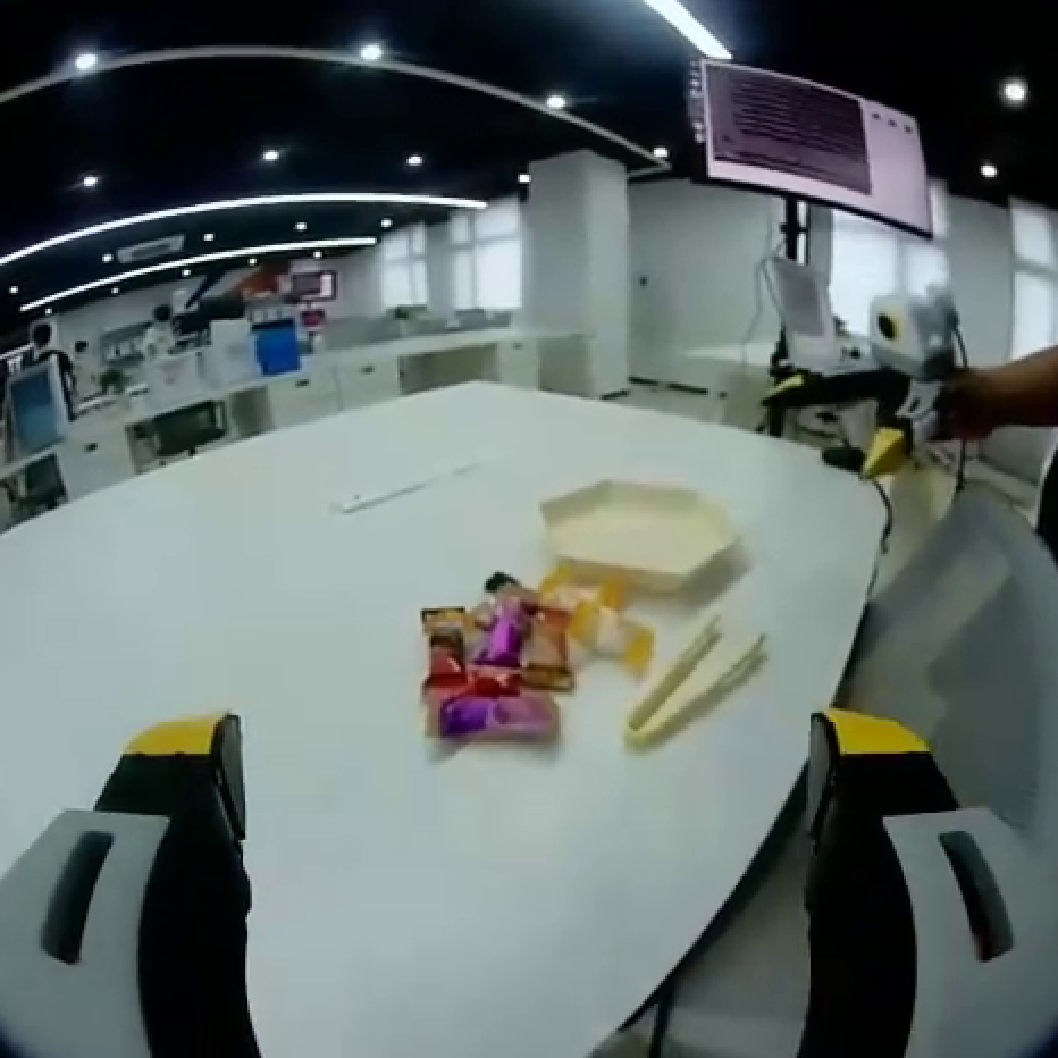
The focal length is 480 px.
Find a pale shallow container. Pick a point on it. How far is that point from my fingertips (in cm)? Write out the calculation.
Where the fingertips would meet: pixel (511, 700), depth ≈ 12.4 cm
Pale shallow container: pixel (643, 534), depth ≈ 52.1 cm
Ahead = object depth - fingertip depth = 52.1 - 12.4 = 39.7 cm
Right of the fingertips ≈ 13.9 cm
Down from the fingertips ≈ -2.9 cm
Total distance = √(ahead² + right² + down²) = √(39.7² + 13.9² + (-2.9)²) = 42.2 cm
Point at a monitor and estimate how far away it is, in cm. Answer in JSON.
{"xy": [748, 141], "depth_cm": 69.0}
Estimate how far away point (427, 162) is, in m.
4.12
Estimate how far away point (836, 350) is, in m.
0.98
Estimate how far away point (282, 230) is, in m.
5.24
